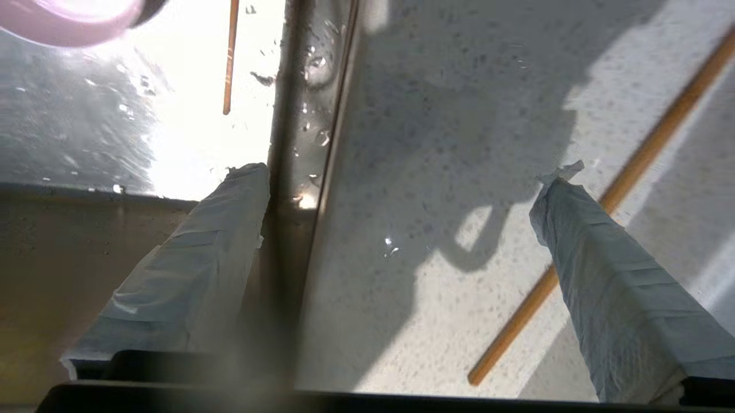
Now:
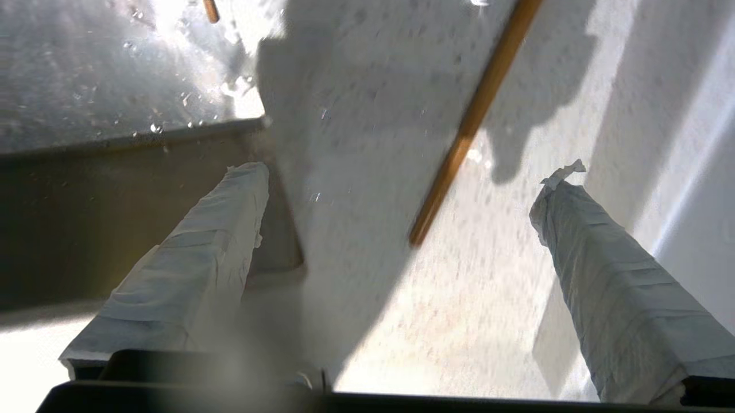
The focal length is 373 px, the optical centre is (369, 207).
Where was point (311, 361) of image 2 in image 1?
out of view
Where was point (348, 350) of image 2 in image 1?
out of view
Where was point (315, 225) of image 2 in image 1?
[314, 367]
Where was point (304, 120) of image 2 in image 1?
[347, 285]
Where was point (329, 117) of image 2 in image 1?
[368, 286]
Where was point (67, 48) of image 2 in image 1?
[54, 92]
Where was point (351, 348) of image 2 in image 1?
out of view
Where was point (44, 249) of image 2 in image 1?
out of view
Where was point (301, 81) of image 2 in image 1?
[358, 257]
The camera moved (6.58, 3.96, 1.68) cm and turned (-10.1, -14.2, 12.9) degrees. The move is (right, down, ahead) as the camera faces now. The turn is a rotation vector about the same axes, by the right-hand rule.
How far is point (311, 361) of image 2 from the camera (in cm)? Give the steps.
In image 1: out of view, so can't triangulate
Depth ≈ 27.4 cm
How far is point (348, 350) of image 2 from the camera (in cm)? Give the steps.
In image 1: out of view, so can't triangulate
Depth ≈ 27.2 cm
